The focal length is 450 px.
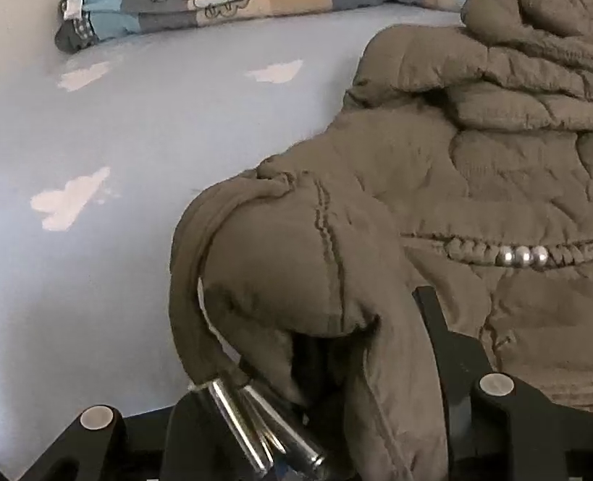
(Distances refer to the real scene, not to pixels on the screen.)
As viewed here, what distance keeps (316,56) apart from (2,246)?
0.450m

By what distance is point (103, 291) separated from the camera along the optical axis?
0.964ft

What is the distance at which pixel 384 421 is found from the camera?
0.070m

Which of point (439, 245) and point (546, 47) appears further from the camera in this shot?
point (546, 47)

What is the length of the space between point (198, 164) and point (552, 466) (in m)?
0.378

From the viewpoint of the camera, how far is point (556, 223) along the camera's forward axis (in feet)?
0.726

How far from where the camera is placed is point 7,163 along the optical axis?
475 mm

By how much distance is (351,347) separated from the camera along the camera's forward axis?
0.271 ft

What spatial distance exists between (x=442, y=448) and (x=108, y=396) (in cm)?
21.9

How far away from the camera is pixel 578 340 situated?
174mm

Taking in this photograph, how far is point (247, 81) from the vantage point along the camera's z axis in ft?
1.732

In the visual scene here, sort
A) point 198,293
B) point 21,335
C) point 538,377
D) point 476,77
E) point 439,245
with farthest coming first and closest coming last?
point 476,77, point 21,335, point 439,245, point 538,377, point 198,293

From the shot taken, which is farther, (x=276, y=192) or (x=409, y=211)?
(x=409, y=211)

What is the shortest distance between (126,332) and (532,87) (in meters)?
0.339

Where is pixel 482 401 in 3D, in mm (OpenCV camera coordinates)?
(32, 30, 71)

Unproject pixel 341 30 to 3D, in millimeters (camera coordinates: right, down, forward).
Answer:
(64, -329, 641)

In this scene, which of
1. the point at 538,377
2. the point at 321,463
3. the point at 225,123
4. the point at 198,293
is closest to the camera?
the point at 321,463

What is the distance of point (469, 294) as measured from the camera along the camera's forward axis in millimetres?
206

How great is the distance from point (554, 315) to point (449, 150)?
0.149m

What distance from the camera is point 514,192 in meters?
0.248

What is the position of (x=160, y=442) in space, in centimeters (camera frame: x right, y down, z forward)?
(-2.6, 3.8, 7.5)

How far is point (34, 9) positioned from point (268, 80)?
653 millimetres

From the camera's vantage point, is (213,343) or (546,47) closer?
(213,343)
